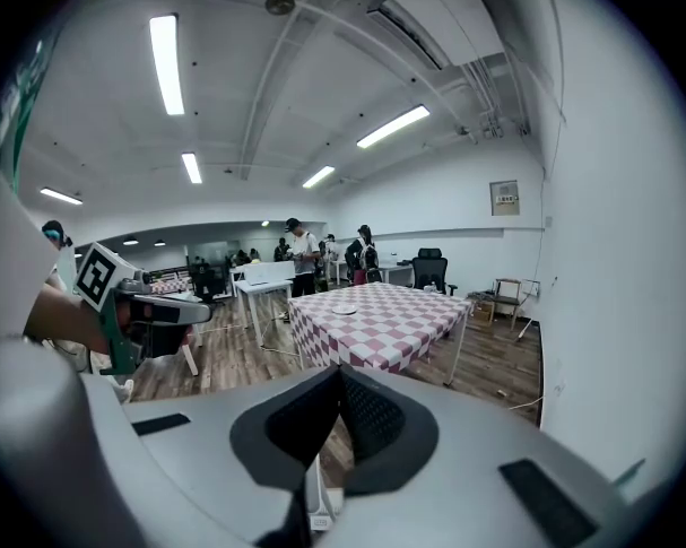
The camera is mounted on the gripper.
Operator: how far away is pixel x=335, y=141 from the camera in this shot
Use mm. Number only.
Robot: 3079
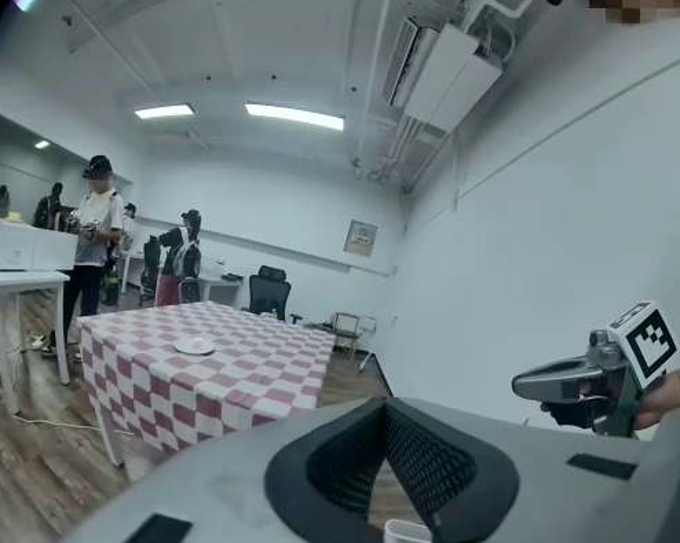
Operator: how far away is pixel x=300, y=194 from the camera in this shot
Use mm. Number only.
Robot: 3587
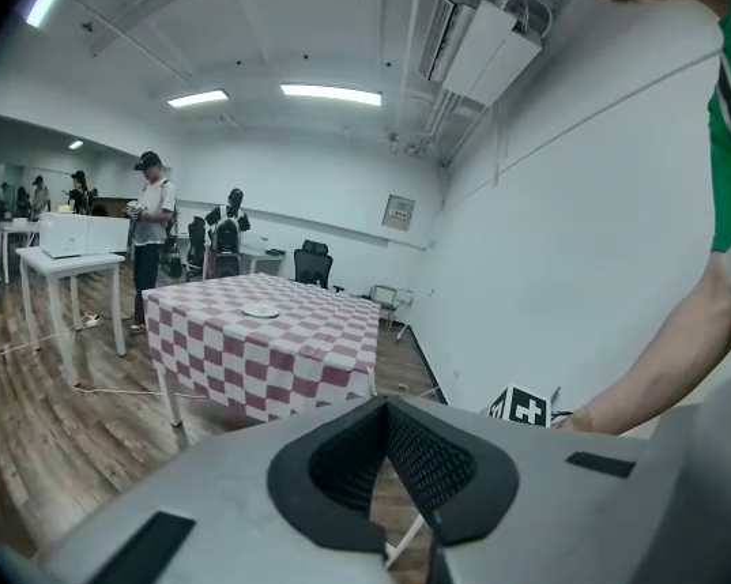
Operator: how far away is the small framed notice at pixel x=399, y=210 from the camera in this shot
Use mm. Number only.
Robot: 3360
